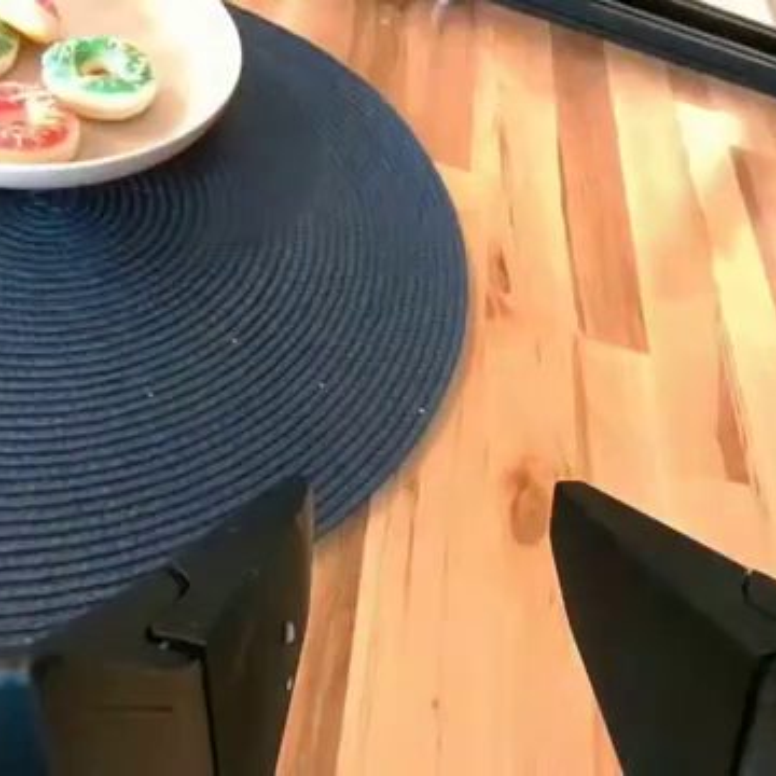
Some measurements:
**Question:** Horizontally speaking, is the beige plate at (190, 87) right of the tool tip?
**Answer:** No.

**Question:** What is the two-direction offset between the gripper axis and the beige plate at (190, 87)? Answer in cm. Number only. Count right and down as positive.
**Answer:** (-10.7, -8.1)

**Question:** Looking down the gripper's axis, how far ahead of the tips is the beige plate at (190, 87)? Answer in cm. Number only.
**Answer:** 27.8

